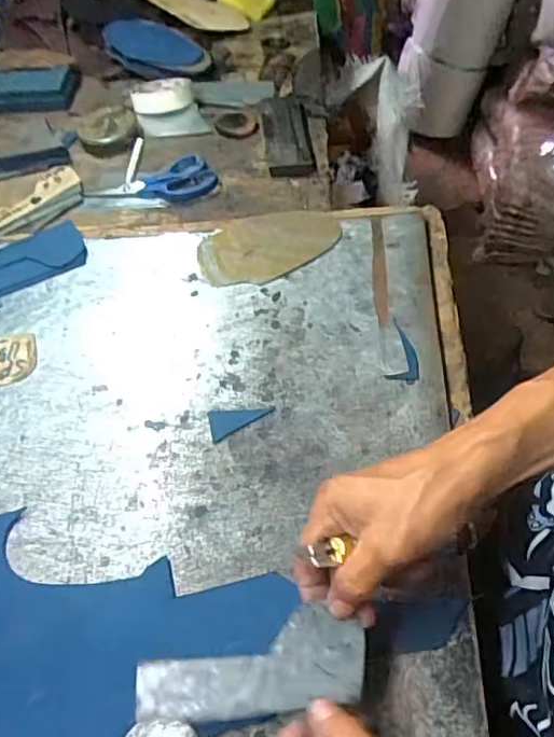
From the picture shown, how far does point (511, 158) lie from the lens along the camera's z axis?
1811 millimetres

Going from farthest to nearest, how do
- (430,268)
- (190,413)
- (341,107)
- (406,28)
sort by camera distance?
(406,28)
(341,107)
(430,268)
(190,413)

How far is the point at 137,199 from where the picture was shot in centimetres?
73.2

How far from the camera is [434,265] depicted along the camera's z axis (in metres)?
0.59

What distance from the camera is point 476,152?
2.13m

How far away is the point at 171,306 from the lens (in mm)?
603

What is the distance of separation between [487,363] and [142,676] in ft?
5.05

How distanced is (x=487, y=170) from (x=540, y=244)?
379mm

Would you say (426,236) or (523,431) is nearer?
(523,431)

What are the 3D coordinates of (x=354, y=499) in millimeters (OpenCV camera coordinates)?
(44, 75, 342)

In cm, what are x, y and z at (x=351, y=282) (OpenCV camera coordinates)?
(7.2, -8.1, 58.4)

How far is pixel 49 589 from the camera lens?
435 millimetres

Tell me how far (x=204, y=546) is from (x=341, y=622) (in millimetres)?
131

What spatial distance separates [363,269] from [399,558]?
0.34 meters

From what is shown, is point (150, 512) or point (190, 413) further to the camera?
point (190, 413)

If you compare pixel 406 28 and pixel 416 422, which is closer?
pixel 416 422

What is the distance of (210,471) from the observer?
485mm

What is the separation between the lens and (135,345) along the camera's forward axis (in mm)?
577

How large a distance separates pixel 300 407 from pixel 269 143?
0.41 m

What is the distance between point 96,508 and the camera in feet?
1.56

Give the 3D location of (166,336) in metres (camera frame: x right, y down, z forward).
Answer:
(-0.105, -0.030, 0.579)

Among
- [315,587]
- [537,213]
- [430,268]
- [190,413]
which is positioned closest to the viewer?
[315,587]

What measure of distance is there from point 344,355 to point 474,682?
10.97 inches
